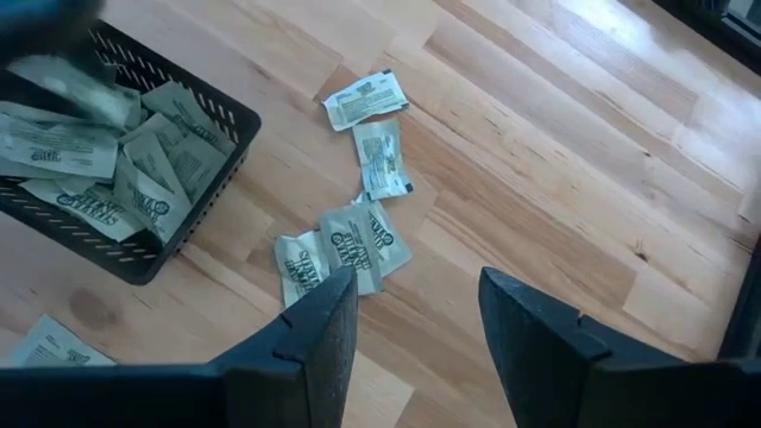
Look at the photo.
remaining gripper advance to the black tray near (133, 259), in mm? 97
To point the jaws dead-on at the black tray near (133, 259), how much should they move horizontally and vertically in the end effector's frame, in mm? left: 152; down: 43
